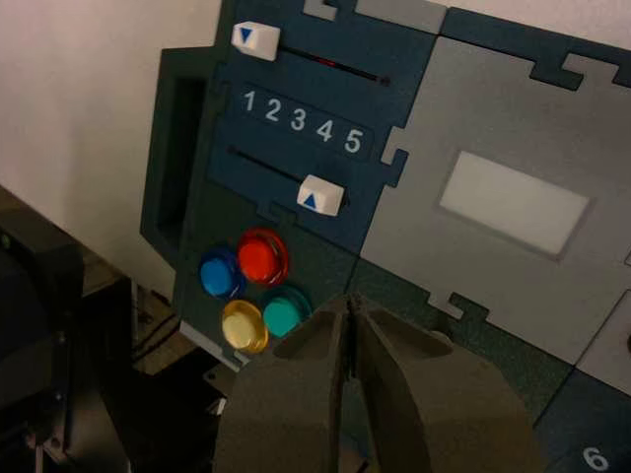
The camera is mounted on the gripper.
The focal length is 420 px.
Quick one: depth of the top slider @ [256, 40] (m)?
0.180
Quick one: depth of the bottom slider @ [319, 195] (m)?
0.183
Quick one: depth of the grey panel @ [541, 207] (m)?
0.154
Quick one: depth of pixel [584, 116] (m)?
0.140
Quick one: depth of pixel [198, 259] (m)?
0.252
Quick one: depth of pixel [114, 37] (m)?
0.365
